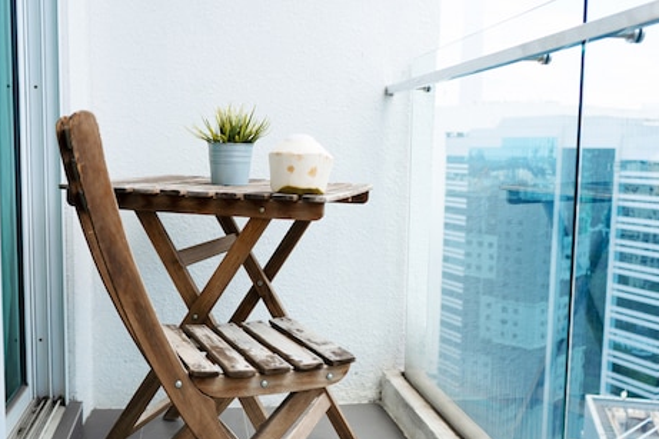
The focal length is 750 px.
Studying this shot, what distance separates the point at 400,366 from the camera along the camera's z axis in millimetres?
3024

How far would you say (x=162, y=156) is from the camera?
9.05 feet

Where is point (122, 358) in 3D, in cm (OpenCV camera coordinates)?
(-78, 52, 280)

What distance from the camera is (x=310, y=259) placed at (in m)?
2.93

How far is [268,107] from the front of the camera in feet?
9.33

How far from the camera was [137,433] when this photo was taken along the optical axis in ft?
8.41

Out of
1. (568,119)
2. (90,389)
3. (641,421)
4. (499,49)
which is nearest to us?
(641,421)

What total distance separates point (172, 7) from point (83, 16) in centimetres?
32

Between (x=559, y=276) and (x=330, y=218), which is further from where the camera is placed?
(x=330, y=218)

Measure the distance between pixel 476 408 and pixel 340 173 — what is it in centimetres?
109

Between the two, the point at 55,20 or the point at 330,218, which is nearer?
the point at 55,20

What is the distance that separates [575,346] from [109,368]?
5.92 ft

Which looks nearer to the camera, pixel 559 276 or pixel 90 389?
pixel 559 276

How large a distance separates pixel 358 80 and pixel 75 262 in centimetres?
125

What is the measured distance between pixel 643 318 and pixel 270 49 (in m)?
1.83

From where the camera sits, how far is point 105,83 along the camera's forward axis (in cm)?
270

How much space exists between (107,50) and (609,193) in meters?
1.87

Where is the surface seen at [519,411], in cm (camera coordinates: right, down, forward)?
(49, 50, 194)

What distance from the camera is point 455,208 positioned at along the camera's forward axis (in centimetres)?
244

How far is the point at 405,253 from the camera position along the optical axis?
9.83 ft

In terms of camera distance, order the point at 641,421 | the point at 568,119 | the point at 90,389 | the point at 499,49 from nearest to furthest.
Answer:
1. the point at 641,421
2. the point at 568,119
3. the point at 499,49
4. the point at 90,389

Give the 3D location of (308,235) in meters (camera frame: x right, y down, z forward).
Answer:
(-0.08, 0.06, 2.92)

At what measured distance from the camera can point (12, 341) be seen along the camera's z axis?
211cm
